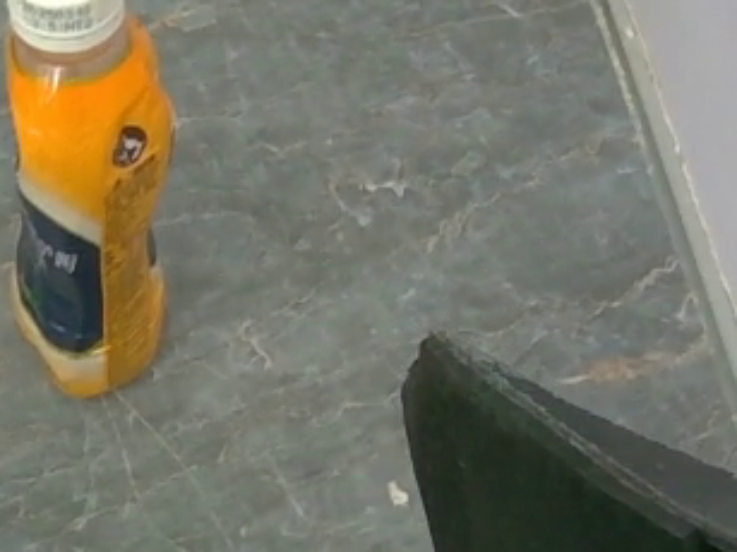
pixel (238,471) camera range ... 42 cm
distance camera to pixel (200,61) ... 52 cm
the orange bottle observed depth ... 29 cm
